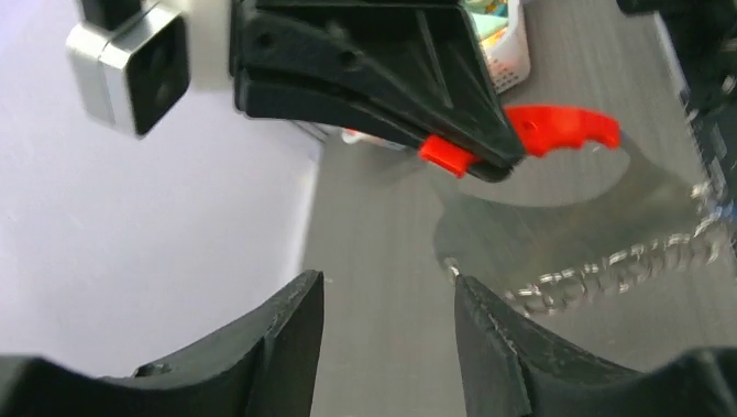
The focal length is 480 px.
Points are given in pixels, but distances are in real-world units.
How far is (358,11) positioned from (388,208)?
2.057 feet

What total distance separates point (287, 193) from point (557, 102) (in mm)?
616

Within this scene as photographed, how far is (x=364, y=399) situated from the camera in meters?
0.652

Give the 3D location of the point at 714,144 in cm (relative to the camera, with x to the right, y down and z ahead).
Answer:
(34.0, -6.3, 44.7)

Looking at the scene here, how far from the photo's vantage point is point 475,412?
0.107m

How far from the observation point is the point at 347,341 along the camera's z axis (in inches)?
29.12

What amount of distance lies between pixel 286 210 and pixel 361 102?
852mm

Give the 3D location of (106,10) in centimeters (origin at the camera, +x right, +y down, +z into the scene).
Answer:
(-9.0, -6.8, 17.0)

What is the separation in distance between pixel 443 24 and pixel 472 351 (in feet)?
0.508

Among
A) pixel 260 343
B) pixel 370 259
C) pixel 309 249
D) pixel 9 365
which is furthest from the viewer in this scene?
pixel 309 249

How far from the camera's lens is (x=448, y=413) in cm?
54.1

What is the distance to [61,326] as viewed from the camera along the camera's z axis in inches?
26.97

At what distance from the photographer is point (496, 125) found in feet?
0.643

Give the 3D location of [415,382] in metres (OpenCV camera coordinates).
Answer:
(0.060, 0.223, 0.599)

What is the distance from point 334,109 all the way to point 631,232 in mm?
133

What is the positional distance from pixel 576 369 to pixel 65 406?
2.56 inches

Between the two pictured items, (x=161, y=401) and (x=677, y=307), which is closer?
(x=161, y=401)

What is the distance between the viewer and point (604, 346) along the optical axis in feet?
1.445

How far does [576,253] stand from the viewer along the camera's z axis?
180mm

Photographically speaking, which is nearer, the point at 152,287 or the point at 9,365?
the point at 9,365

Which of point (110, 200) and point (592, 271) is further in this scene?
point (110, 200)

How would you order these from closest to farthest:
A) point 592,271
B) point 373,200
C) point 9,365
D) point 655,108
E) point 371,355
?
point 9,365 → point 592,271 → point 655,108 → point 371,355 → point 373,200

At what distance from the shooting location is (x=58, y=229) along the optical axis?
72.9 centimetres
